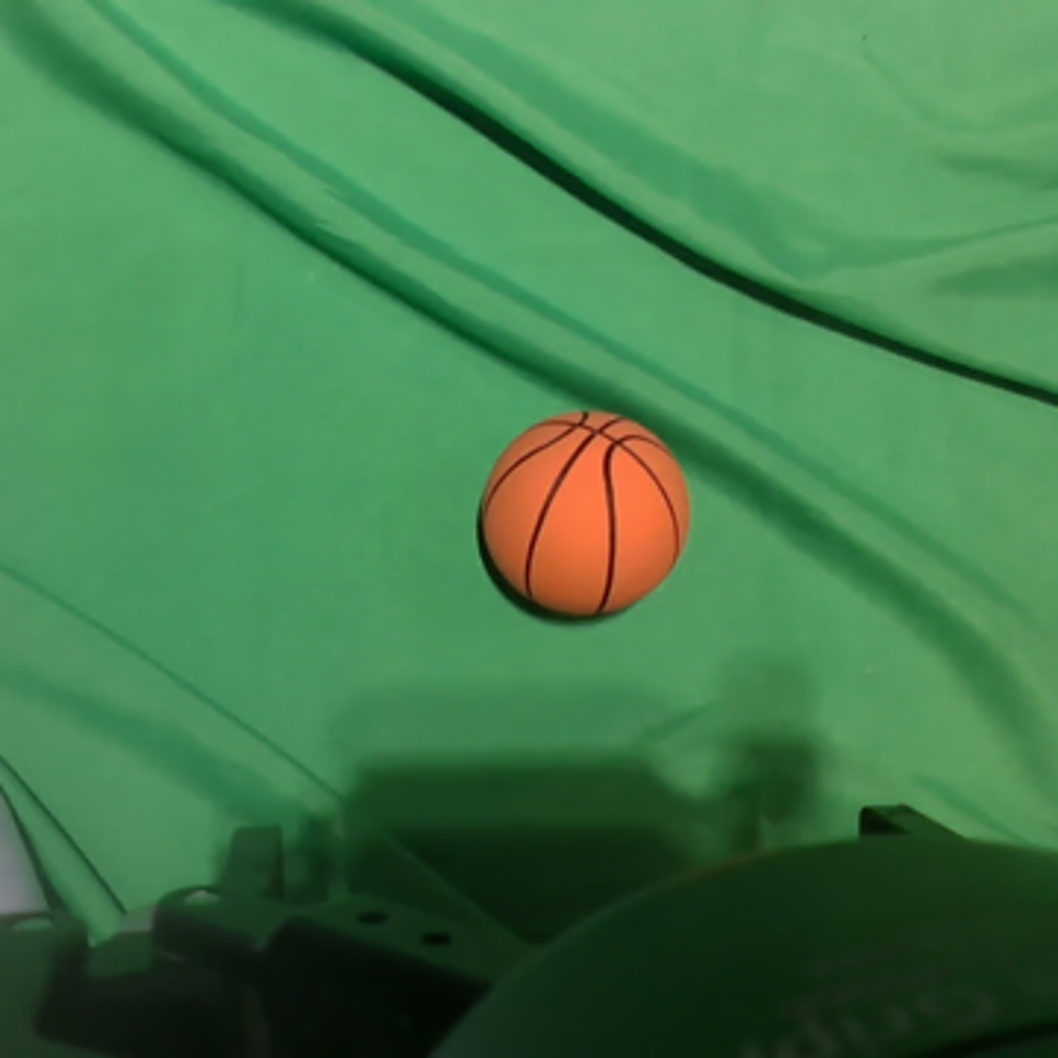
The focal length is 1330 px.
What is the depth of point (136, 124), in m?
0.42
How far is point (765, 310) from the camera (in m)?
0.42
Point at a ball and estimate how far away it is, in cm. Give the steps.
Location: (586, 518)
Endpoints: (480, 514), (689, 514)
Apparent size = 689 - 480 = 209 px
Physical size ~ 5.9 cm
Distance = focal length * physical size / apparent size = 1330 * 5.9 / 209 = 37.5 cm
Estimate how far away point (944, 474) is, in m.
0.42
